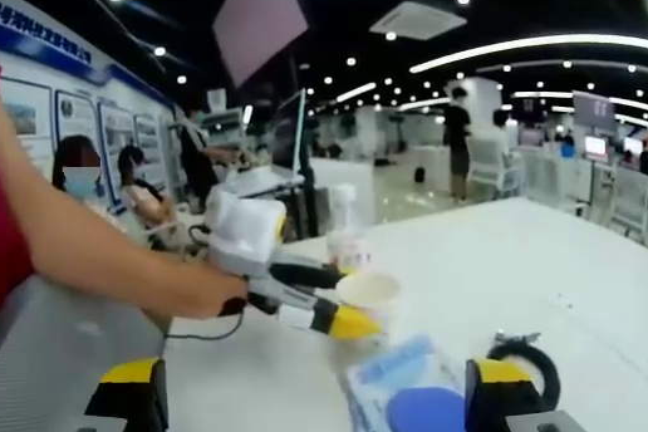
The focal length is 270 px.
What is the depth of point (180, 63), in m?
2.975
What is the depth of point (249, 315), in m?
0.398
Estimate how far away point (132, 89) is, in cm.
247.2
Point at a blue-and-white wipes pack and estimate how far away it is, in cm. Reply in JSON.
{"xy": [412, 366], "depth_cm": 24.8}
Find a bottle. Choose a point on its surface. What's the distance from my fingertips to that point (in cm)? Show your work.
Where the fingertips would meet: pixel (335, 356), depth ≈ 12.8 cm
Bottle: pixel (348, 245), depth ≈ 33.9 cm
Forward = object depth − fingertip depth = 33.9 − 12.8 = 21.1 cm
Right of the fingertips ≈ 3.4 cm
Down from the fingertips ≈ -5.7 cm
Distance = √(forward² + right² + down²) = √(21.1² + 3.4² + (-5.7)²) = 22.1 cm
